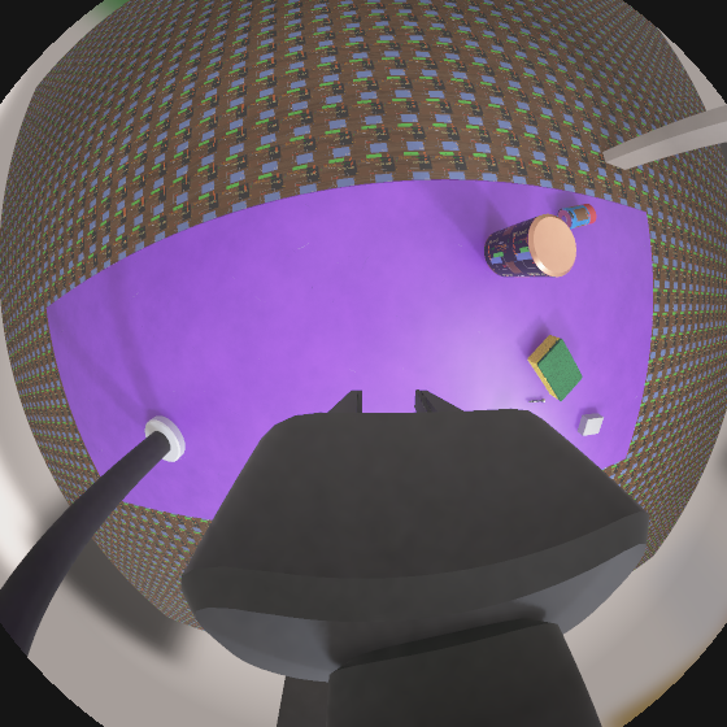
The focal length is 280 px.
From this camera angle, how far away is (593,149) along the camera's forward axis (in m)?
0.846

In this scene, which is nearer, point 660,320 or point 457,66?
point 457,66

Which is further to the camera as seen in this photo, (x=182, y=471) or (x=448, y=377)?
(x=182, y=471)

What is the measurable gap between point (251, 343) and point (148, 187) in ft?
4.896

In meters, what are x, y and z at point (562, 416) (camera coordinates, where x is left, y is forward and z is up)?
(-0.350, 0.396, -0.092)

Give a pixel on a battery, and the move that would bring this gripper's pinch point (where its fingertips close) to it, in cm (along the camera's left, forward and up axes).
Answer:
(578,216), offset (-29.6, 12.6, 23.2)

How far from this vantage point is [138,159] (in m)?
0.907

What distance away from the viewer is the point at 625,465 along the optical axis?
140.4 cm

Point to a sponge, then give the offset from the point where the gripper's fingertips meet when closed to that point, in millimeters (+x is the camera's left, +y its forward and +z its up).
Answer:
(556,366), offset (-266, 187, 15)

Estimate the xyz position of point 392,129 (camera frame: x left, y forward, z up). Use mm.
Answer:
(-129, 920, 1039)

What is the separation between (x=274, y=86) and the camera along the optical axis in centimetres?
83.5

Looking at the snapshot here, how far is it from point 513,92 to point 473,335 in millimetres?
1583

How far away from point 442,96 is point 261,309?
1393 millimetres

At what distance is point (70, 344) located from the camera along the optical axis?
1.237 ft

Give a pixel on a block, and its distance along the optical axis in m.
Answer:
(590, 423), 0.379 m

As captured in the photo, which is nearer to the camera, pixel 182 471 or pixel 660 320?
pixel 182 471

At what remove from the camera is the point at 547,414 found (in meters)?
0.395

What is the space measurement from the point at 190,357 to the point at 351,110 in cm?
126.7

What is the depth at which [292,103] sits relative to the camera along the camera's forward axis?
874 millimetres

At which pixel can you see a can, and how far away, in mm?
(531, 248), 218 mm

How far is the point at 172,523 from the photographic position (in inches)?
63.44
